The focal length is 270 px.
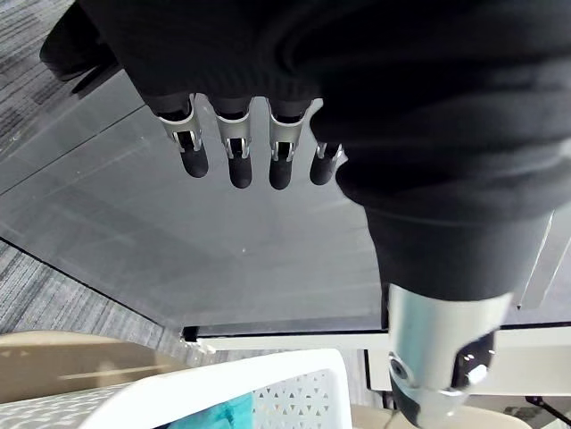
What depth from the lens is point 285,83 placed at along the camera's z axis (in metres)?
0.061

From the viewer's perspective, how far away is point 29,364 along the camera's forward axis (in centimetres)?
13.0

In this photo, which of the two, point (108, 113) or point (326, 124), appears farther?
point (108, 113)

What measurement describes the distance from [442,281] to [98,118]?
0.910 feet

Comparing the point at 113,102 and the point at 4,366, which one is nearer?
the point at 4,366

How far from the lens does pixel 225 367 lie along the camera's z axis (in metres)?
0.133

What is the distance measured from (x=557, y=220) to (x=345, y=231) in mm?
209

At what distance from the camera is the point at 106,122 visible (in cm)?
23.1

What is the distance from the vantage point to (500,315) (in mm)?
73

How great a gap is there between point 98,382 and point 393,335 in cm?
16.6

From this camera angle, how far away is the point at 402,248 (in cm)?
6.8

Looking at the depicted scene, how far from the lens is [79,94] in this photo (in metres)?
0.214

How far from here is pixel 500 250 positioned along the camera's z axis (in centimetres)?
5.9

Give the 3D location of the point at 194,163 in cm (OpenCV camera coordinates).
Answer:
(-5.5, -3.4, 15.1)

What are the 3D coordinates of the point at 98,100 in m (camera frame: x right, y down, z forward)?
(-0.155, -0.098, 0.216)

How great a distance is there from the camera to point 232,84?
0.218 ft

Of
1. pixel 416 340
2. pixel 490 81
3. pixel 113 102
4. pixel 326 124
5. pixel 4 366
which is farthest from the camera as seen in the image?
pixel 113 102

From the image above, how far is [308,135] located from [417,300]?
17.5cm

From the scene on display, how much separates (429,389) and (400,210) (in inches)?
2.95

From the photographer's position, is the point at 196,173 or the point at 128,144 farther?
the point at 128,144

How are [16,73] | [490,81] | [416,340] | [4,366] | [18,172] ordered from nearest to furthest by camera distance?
[490,81]
[416,340]
[4,366]
[18,172]
[16,73]

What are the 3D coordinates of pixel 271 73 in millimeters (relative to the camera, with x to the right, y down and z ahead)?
(-5, -33, 60)
